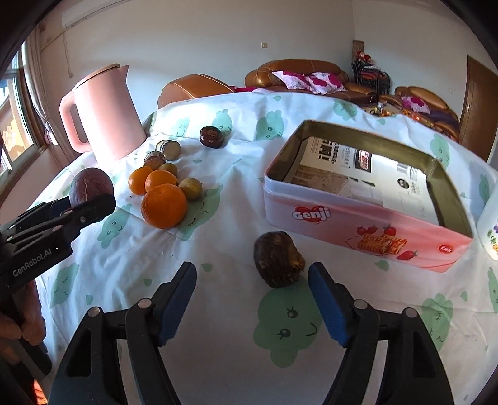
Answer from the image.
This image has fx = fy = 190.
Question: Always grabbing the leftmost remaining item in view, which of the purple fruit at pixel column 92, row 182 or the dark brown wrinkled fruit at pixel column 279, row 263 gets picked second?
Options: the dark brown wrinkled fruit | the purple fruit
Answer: the dark brown wrinkled fruit

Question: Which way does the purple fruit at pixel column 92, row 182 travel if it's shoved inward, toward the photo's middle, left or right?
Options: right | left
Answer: right

